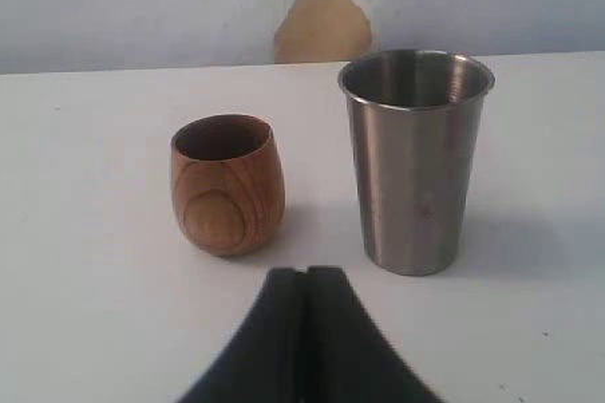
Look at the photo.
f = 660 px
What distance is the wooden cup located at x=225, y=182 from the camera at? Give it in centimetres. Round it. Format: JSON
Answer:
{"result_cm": 38}
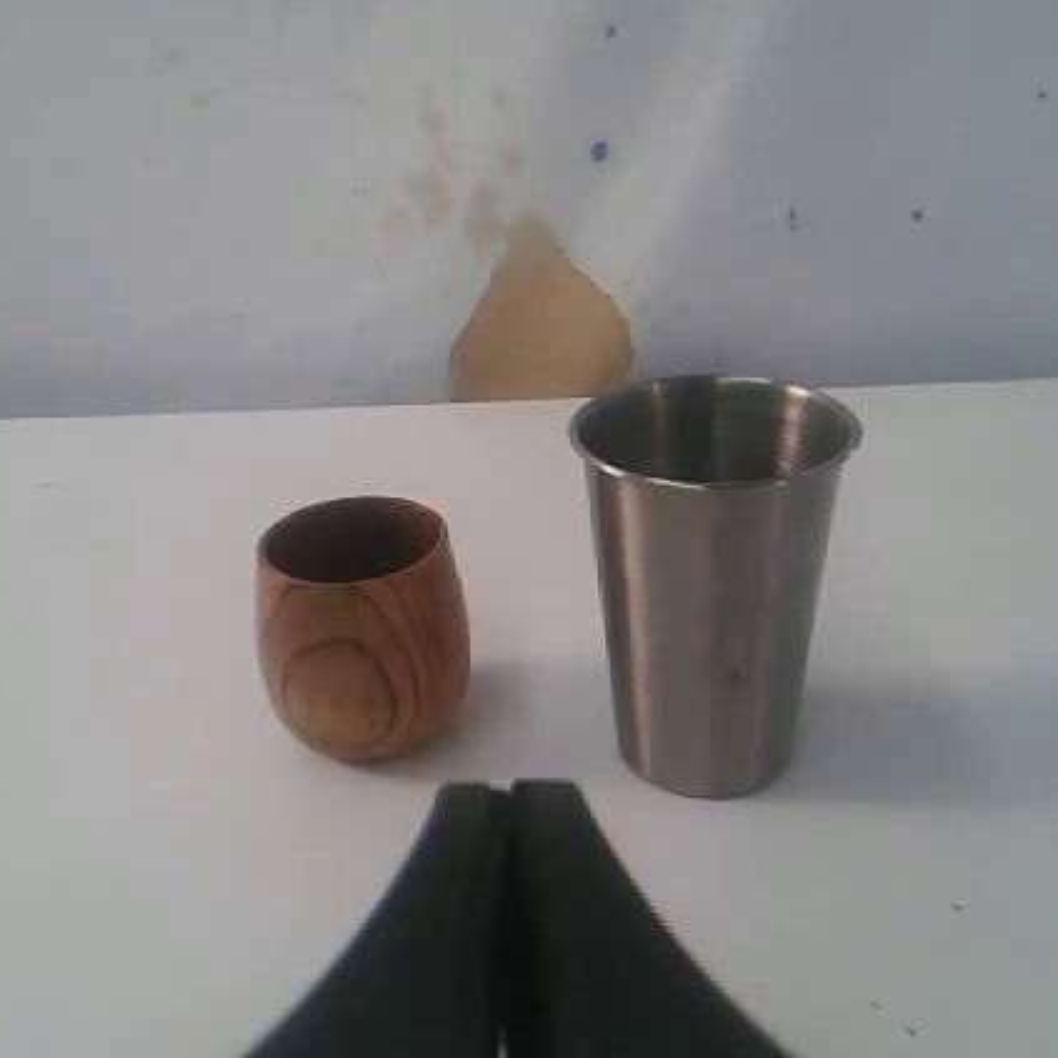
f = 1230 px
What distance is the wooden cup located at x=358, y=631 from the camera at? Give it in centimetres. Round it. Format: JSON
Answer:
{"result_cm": 38}
